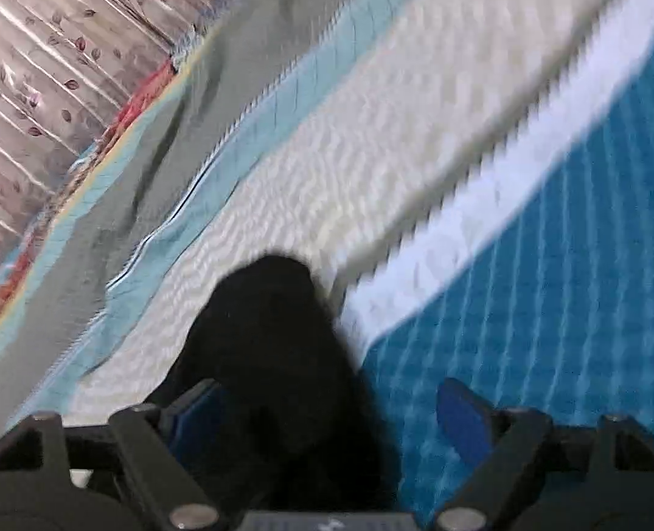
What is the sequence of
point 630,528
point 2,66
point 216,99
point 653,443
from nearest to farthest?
1. point 630,528
2. point 653,443
3. point 216,99
4. point 2,66

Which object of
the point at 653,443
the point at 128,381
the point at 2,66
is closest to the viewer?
the point at 653,443

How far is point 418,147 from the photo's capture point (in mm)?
255

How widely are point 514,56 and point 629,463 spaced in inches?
9.49

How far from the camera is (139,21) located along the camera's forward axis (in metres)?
1.082

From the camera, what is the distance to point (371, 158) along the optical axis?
0.284 m

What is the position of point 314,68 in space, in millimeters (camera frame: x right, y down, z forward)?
(-14, -223, 475)

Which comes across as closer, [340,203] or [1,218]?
[340,203]

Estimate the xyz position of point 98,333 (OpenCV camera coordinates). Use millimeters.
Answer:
(-306, 90, 541)

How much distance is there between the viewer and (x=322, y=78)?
44.0 centimetres

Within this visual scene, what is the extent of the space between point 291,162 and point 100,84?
108.2 centimetres

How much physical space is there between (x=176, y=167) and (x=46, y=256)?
39.9 centimetres

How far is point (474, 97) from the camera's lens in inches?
9.50

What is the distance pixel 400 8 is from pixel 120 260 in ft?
1.567

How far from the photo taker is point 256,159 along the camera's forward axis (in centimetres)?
43.9

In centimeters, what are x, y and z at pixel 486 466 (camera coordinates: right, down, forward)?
(2.7, 3.4, 6.7)

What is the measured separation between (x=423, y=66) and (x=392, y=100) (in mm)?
36

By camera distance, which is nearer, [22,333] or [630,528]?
[630,528]

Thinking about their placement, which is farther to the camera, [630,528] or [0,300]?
[0,300]

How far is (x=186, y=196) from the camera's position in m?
0.538

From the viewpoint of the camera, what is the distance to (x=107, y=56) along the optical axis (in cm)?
109.6

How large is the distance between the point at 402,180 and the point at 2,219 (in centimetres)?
139.4

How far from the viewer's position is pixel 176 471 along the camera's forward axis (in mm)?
65
